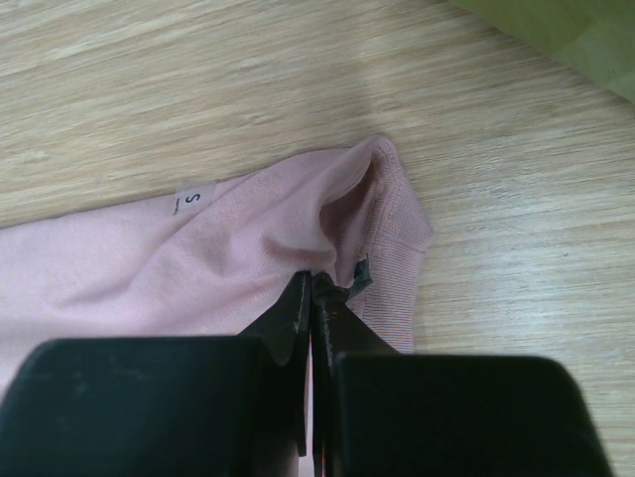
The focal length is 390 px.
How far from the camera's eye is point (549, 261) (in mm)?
152

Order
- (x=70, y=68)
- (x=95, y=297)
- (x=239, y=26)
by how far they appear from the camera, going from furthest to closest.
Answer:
1. (x=95, y=297)
2. (x=70, y=68)
3. (x=239, y=26)

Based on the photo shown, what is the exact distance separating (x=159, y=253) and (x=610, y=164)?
19.3cm

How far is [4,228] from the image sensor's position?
0.687 ft

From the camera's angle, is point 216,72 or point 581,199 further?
point 216,72

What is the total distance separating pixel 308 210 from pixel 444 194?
0.183 ft

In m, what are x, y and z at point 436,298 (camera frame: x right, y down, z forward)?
(0.050, 0.026, 0.164)

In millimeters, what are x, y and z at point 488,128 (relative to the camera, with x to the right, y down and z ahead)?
(66, -42, 149)

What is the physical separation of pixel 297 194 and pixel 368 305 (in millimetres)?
57

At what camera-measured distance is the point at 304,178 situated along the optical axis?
0.541 feet

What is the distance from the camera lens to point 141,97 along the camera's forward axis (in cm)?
18.0

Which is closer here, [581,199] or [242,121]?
[581,199]

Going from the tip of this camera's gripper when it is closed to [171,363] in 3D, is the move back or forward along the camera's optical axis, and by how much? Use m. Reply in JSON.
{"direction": "back", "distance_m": 0.116}

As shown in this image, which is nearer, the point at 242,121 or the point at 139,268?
the point at 242,121

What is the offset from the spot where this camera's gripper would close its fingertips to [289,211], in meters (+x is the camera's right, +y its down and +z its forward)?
(-0.010, -0.029, 0.015)

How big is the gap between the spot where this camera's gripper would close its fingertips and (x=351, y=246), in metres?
0.03

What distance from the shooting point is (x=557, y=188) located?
147 millimetres

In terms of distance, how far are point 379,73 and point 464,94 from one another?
3.4 centimetres

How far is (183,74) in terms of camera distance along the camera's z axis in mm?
173

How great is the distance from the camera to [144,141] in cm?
18.3

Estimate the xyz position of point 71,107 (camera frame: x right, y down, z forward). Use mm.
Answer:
(-121, -64, 189)

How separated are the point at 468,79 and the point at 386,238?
2.73 inches

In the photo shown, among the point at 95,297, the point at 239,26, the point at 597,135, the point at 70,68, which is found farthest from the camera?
the point at 95,297

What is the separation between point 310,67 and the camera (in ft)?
0.53

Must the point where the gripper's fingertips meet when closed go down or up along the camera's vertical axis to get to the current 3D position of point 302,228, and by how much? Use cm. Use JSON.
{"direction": "up", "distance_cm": 2.2}

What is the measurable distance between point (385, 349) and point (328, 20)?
13.4 cm

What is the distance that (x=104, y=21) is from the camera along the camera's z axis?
17.8 centimetres
